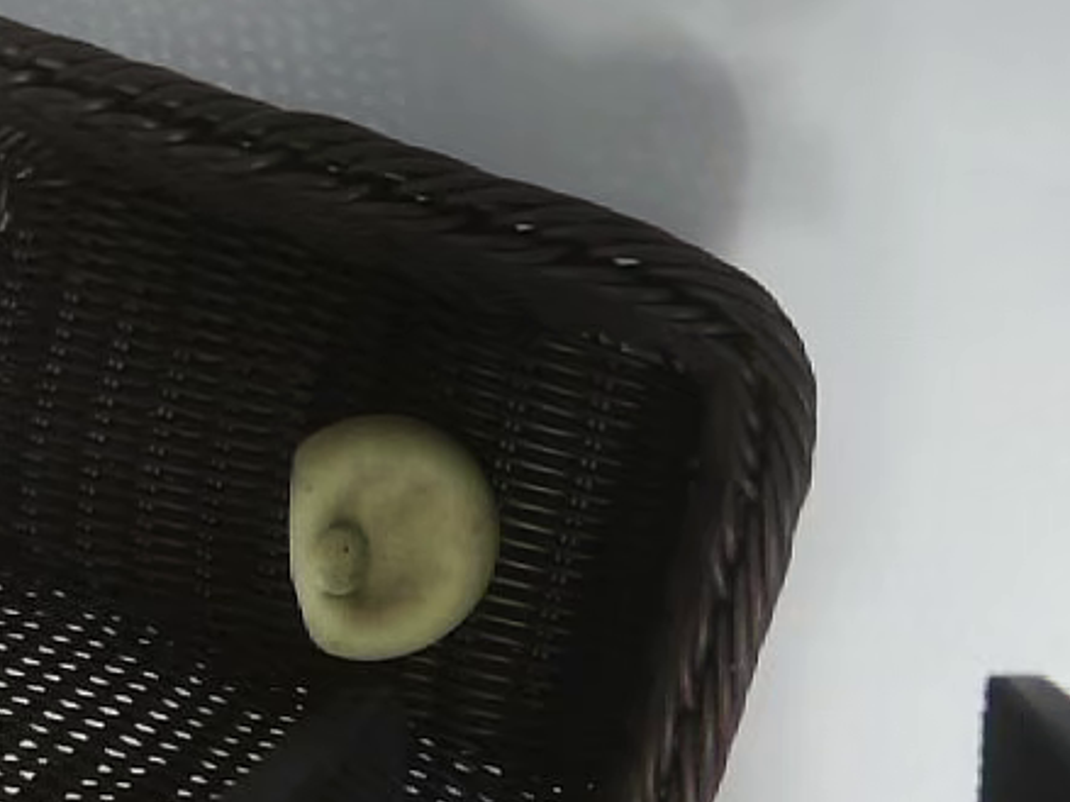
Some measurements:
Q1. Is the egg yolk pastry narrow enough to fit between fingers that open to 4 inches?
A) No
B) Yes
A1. B) Yes

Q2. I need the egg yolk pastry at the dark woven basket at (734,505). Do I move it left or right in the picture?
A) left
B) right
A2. B) right

